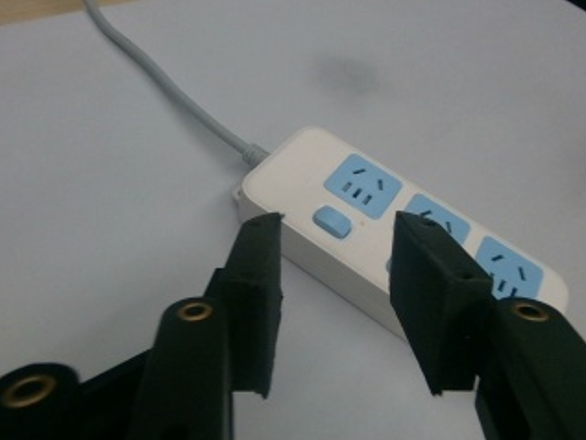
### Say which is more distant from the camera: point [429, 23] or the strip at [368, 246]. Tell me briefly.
Of the two, point [429, 23] and the strip at [368, 246], the farther is point [429, 23].

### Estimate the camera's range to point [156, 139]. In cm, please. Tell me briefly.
In camera coordinates, point [156, 139] has a depth of 24.9 centimetres.

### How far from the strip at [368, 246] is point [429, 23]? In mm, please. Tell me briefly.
A string stretched from point [429, 23] to the strip at [368, 246] would measure 309 millimetres.

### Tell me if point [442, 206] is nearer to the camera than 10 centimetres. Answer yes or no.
no

